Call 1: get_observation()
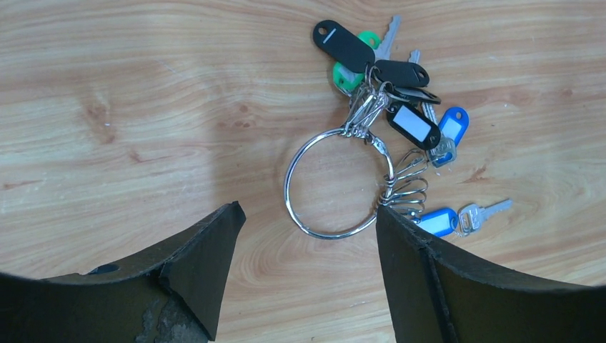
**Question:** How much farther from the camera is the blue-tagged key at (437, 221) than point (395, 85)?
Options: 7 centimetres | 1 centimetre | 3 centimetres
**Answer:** 3 centimetres

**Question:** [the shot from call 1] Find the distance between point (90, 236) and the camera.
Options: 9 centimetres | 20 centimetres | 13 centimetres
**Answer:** 20 centimetres

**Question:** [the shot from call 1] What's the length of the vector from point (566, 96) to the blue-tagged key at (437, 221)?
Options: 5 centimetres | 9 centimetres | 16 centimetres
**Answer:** 16 centimetres

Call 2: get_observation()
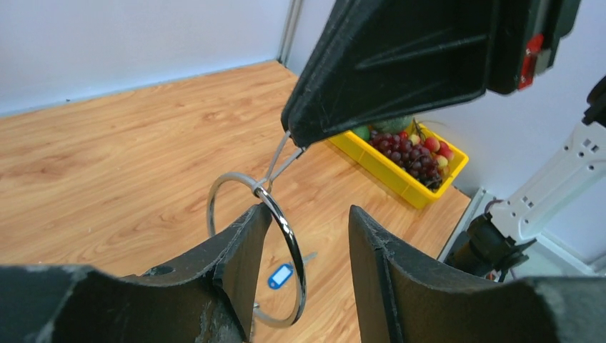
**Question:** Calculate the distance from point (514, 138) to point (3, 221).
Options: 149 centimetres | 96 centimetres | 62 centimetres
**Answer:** 96 centimetres

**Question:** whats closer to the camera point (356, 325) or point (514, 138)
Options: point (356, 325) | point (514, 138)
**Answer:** point (356, 325)

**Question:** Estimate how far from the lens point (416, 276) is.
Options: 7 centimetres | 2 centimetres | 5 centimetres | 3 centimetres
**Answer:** 7 centimetres

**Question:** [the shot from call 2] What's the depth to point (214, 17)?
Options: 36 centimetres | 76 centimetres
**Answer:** 76 centimetres

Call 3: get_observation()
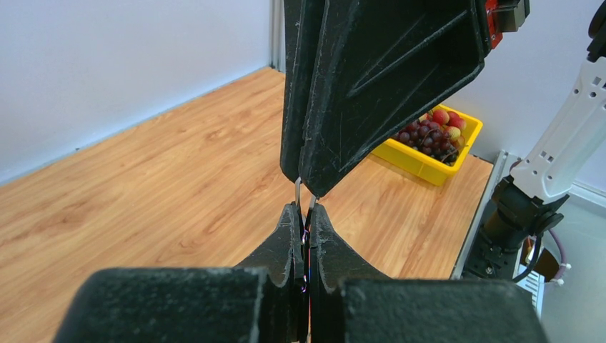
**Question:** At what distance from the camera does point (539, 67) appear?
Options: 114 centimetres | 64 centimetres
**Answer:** 64 centimetres

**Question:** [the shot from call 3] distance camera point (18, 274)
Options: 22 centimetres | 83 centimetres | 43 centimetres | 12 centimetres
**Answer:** 43 centimetres

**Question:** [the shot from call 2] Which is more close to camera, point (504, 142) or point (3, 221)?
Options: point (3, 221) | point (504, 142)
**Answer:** point (3, 221)

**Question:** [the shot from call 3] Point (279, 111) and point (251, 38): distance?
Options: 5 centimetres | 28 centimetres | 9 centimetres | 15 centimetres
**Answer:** 28 centimetres

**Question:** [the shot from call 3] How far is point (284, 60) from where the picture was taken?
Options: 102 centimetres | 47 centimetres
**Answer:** 102 centimetres

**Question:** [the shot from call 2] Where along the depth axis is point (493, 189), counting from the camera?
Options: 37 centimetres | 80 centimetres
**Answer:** 80 centimetres

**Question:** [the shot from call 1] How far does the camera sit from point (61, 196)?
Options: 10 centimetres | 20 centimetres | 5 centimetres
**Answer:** 20 centimetres

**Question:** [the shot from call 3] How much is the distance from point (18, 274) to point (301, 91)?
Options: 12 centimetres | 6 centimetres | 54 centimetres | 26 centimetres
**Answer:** 54 centimetres

